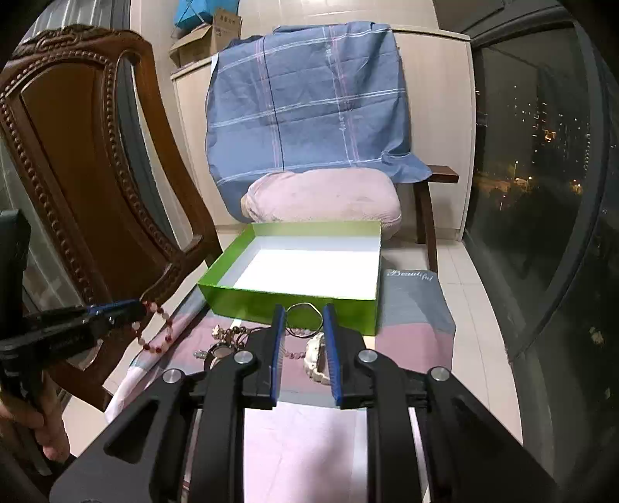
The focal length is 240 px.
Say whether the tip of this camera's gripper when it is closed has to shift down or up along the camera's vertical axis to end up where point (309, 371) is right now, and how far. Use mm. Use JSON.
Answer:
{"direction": "down", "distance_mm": 105}

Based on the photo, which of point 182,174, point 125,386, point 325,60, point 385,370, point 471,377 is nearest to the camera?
point 385,370

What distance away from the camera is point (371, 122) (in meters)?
0.894

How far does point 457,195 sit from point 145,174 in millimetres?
1665

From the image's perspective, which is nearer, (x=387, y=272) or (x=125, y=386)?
(x=125, y=386)

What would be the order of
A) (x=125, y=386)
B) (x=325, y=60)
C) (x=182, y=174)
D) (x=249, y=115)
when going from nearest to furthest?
(x=125, y=386) → (x=182, y=174) → (x=325, y=60) → (x=249, y=115)

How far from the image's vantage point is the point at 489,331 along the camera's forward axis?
2.186 feet

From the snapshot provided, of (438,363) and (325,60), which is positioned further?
(325,60)

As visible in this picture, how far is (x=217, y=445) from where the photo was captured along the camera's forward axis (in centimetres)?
3.9

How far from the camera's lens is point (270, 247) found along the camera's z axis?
1.731 feet

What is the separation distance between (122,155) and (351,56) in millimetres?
961

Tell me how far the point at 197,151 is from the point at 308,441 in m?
1.462

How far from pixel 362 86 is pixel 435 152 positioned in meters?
0.448

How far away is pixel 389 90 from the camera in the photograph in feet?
2.599

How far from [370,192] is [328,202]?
111 millimetres

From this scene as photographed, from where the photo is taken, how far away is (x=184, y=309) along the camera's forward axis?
36.7 centimetres

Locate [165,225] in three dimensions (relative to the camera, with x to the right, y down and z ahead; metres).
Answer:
(-0.849, -0.154, 1.256)

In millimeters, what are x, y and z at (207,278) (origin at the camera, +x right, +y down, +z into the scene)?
(-165, 45, 374)

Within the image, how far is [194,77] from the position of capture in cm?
95.5

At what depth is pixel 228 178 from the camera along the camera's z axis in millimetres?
984

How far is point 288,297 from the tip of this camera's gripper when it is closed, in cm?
17.5

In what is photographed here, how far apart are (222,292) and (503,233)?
40.52 inches

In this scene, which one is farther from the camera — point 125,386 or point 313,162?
point 313,162

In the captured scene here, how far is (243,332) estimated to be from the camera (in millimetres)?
339

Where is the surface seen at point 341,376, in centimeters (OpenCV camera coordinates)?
(1.2, 4.2, 7.1)

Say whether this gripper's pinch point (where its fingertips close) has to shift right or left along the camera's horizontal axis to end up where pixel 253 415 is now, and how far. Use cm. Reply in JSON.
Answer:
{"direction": "left", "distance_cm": 6.5}

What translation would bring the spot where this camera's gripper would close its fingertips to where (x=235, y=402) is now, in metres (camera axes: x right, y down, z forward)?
(-0.021, 0.006, -0.074)
